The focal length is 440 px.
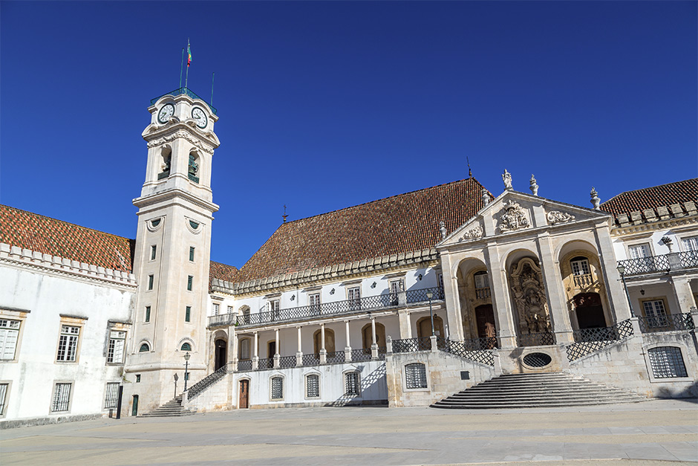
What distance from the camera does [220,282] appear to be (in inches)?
1337

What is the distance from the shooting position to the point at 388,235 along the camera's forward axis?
32.7m

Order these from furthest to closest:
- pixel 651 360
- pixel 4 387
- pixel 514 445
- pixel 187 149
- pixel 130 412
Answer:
pixel 187 149
pixel 130 412
pixel 4 387
pixel 651 360
pixel 514 445

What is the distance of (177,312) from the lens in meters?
29.2

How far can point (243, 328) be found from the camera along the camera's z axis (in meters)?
31.6

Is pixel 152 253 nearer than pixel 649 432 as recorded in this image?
No

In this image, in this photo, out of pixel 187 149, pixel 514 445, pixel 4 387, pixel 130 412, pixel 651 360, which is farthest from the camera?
pixel 187 149

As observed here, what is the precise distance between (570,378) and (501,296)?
5.45 metres

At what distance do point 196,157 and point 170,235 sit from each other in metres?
7.31

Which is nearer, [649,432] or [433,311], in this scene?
[649,432]

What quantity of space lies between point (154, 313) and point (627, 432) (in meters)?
27.0

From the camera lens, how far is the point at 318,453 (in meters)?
8.47

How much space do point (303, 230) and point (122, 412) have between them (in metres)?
19.1

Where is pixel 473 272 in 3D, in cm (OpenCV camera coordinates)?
(745, 236, 2662)

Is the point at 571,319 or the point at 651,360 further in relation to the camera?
the point at 571,319

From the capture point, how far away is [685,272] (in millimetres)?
21203

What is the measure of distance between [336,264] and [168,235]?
11.8 metres

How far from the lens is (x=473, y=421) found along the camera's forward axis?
519 inches

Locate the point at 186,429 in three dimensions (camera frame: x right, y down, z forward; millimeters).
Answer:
(-5843, 7054, 15930)

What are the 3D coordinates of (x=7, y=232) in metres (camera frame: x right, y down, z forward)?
(-19.30, -0.04, 25.14)

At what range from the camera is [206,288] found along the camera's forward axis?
32.0 metres

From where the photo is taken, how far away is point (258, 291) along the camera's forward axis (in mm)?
34000

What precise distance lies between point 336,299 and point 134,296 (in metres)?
13.5
